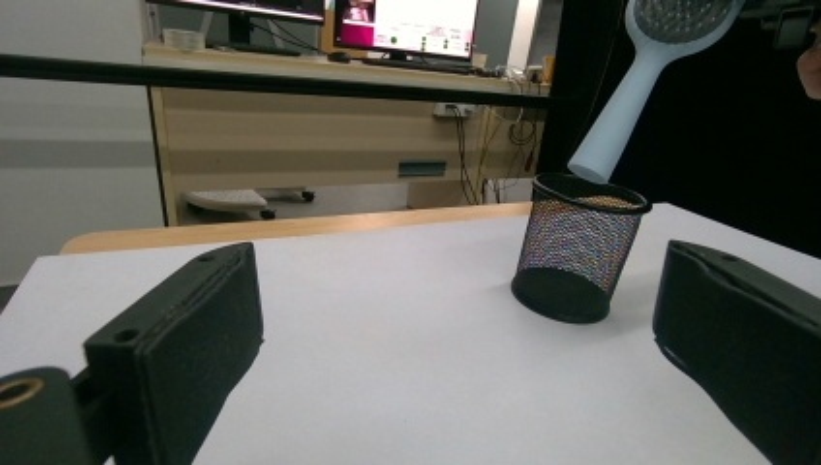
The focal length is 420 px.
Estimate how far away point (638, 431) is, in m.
0.234
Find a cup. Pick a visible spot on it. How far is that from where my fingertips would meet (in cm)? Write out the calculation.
Where the fingertips would meet: at (446, 260), depth ≈ 11.4 cm
Cup: at (585, 214), depth ≈ 29.8 cm
Ahead = object depth − fingertip depth = 29.8 − 11.4 = 18.4 cm
Right of the fingertips ≈ 11.4 cm
Down from the fingertips ≈ -2.1 cm
Straight-line distance = √(ahead² + right² + down²) = √(18.4² + 11.4² + (-2.1)²) = 21.7 cm
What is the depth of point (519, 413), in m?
0.237
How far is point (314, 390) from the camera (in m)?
0.237
